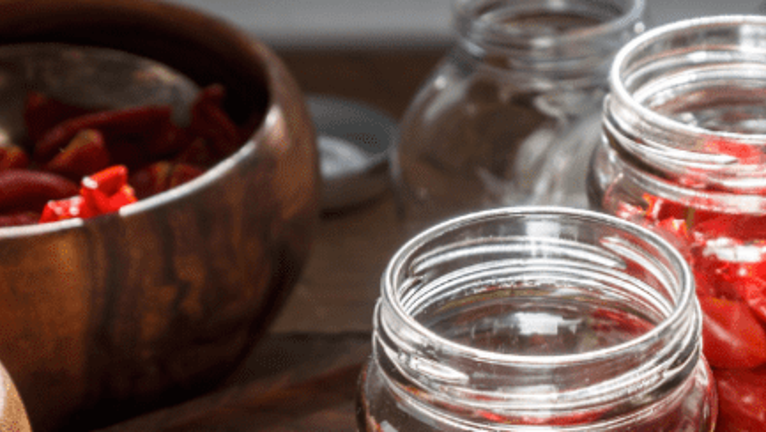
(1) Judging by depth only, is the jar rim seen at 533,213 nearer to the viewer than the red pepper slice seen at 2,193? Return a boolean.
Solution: True
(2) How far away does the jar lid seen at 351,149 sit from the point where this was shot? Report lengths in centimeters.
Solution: Roughly 100.8 centimeters from the viewpoint.
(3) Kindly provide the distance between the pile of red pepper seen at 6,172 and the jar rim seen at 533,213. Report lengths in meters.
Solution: They're about 0.205 meters apart.
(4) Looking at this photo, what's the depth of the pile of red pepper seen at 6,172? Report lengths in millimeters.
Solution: About 808 millimeters from the camera.
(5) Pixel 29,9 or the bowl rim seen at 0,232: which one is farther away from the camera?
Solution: Probably pixel 29,9.
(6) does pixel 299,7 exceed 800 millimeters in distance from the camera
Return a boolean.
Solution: True
